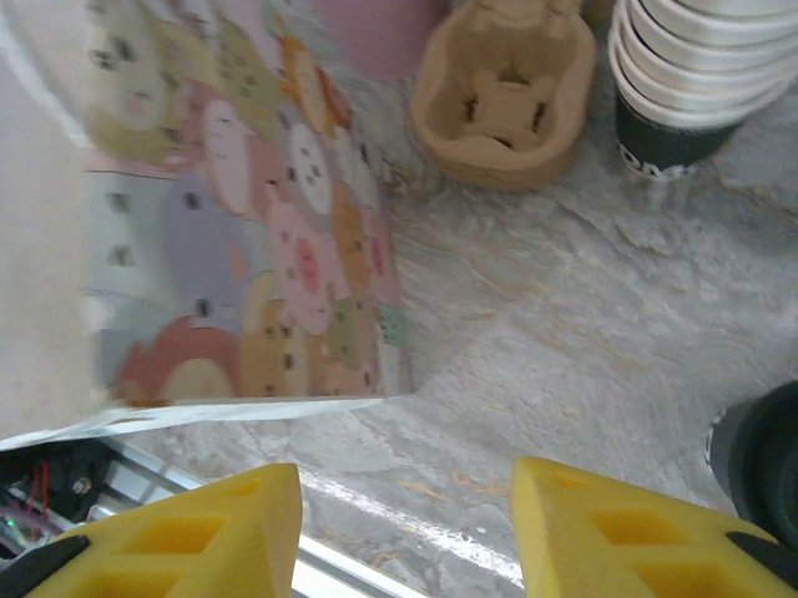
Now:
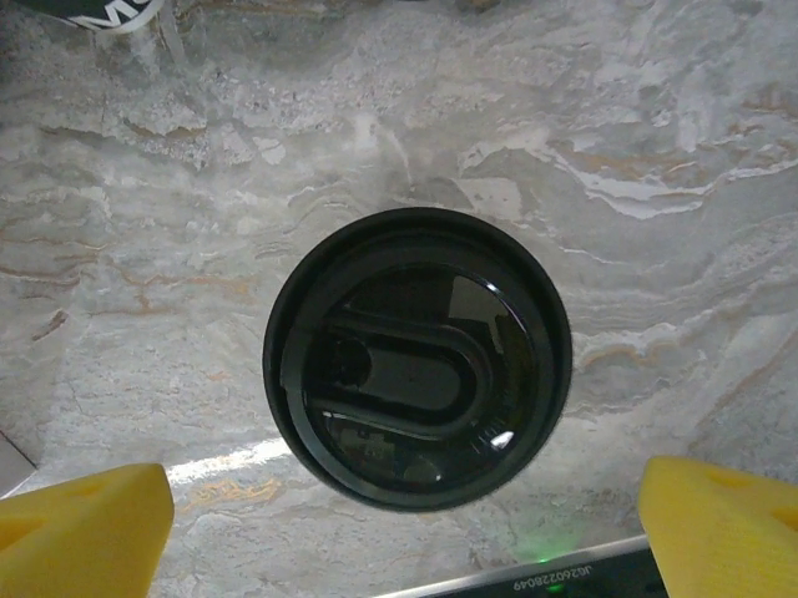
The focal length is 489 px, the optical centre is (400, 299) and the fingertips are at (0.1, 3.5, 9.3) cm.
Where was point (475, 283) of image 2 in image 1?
out of view
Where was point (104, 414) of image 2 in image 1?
[472, 390]
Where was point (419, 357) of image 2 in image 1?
out of view
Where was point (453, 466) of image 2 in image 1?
out of view
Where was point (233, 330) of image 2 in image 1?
[602, 391]
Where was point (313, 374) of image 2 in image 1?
out of view
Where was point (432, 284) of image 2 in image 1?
out of view
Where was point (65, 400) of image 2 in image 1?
[454, 366]
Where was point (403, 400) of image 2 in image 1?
out of view
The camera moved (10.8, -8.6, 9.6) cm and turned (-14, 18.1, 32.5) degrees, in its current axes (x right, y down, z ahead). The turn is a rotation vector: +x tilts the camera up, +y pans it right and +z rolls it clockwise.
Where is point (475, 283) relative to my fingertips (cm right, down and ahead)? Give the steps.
Match in image 1: out of view, so can't triangulate
Depth by eye ~ 12.4 cm
Right of the camera = (x - centre x) * depth / focal length = (475 - 400) * 12.4 / 489 = 1.9 cm
Down from the camera = (y - centre y) * depth / focal length = (283 - 299) * 12.4 / 489 = -0.4 cm
Offset = (right, down, depth) - fingertips = (1.9, -0.4, 12.4) - (0.1, 3.5, 9.3) = (1.8, -3.9, 3.1) cm
Between the fingers? no
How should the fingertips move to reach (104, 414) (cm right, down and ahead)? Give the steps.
Match in image 1: (472, 390)
Lens distortion: small
Corrected for the turn = (472, 390) rotated by (14, -18.1, -32.5) degrees = (328, 265)
Disparity in x = 328 - 104 = 224 px
Pixels from centre = 328 - 400 = -72 px
Depth = (focal length * move right - pixels from centre * move ahead) / disparity = (489 * 10.8 - (-72) * 9.6) / 224 = (5281.2 - (-691.2)) / 224 = 5972.4 / 224 = 26.7 cm
Right of the camera ~ -16.4 cm
Down from the camera ~ 6.4 cm
Offset = (right, down, depth) - fingertips = (-16.4, 6.4, 26.7) - (0.1, 3.5, 9.3) = (-16.5, 2.9, 17.4) cm
Between the fingers? no
